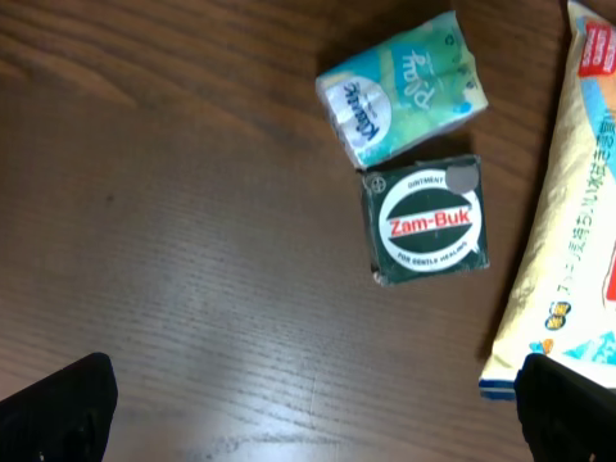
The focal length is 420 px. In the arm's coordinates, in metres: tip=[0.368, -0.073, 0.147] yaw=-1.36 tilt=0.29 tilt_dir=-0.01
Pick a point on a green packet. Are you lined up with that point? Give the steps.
Green packet: pixel (402, 94)
Going straight down, the gripper lands at: (294, 243)
Error right in the picture ≈ 0.052 m
Error up in the picture ≈ 0.081 m
Picture right, in the arm's axes = (cos(yaw), sin(yaw)) = (cos(-1.36), sin(-1.36)) = (0.209, -0.978)
Picture up, in the arm's axes = (-sin(yaw), cos(yaw)) = (0.978, 0.209)
Move = error right * picture right + error up * picture up = 0.052 * (0.209, -0.978) + 0.081 * (0.978, 0.209) = (0.090, -0.034) m
Goal = tip + move = (0.368, -0.073) + (0.090, -0.034) = (0.458, -0.107) m
Distance to move = sqrt(0.090^2 + (-0.034)^2) = 0.096 m
Lined up (within 0.02 m)? 0.096 >= 0.02, so no
